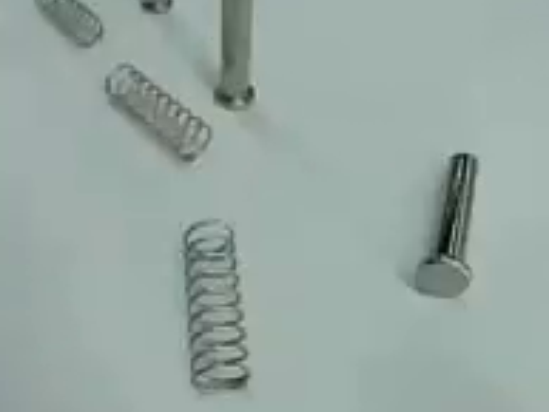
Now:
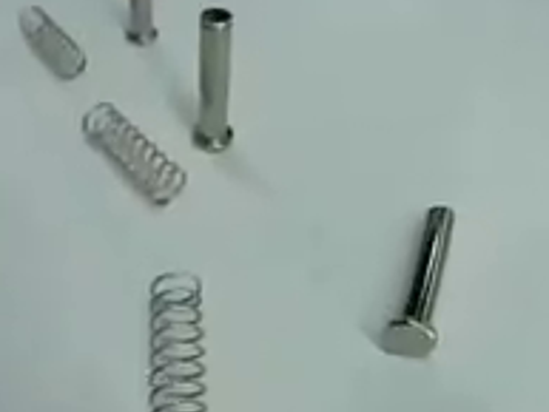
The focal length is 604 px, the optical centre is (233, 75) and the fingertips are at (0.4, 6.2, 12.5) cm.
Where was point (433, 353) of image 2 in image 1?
[466, 294]
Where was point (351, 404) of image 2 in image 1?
[384, 350]
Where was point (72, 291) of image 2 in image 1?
[102, 246]
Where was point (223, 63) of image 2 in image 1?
[245, 21]
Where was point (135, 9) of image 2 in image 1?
out of view
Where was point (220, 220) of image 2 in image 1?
[247, 173]
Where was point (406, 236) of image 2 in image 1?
[431, 182]
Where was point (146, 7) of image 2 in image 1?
out of view
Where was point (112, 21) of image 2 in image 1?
out of view
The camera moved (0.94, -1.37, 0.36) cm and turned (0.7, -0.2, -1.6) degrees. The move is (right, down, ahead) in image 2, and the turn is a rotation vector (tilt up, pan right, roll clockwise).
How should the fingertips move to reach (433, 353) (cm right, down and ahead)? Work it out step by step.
Same point in image 1: (466, 294)
Lens distortion: too large to triangulate
Depth by eye ≈ 16.5 cm
Right of the camera ≈ 6.2 cm
Down from the camera ≈ 8.6 cm
From the fingertips = (right, down, depth) − fingertips = (6.2, 8.6, 16.5) − (0.4, 6.2, 12.5) = (5.8, 2.4, 4.0) cm
Between the fingers? no
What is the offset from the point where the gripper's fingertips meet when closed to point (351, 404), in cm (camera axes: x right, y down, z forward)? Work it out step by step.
Same point in image 1: (384, 350)
Lens distortion: too large to triangulate
Depth by eye ≈ 15.1 cm
Right of the camera ≈ 3.3 cm
Down from the camera ≈ 9.4 cm
From the fingertips = (right, down, depth) − fingertips = (3.3, 9.4, 15.1) − (0.4, 6.2, 12.5) = (2.9, 3.2, 2.6) cm
Between the fingers? no
